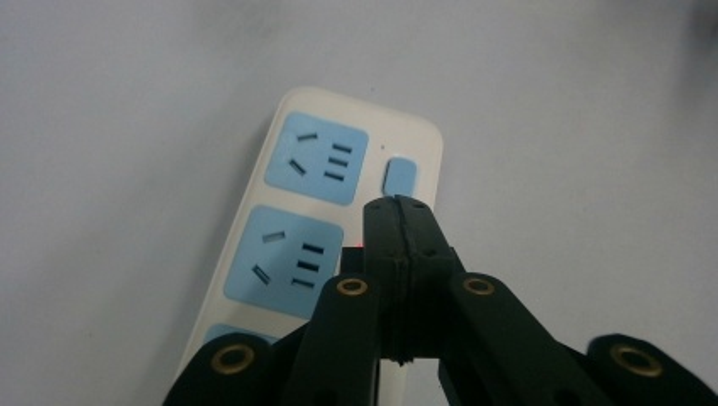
* **the blue switch button at 400,176 z distance from camera:** 6 inches.
* **greater camera distance (the spot at pixel 546,137, the power strip at 254,232):** The spot at pixel 546,137.
* **how much farther the spot at pixel 659,44 is than the spot at pixel 425,389:** 4 inches.
* **camera range to the spot at pixel 51,144:** 6 inches.
* **estimated depth of the spot at pixel 491,75:** 8 inches.
* **range to the spot at pixel 622,322:** 7 inches.
* **depth reading for the spot at pixel 126,141:** 7 inches.
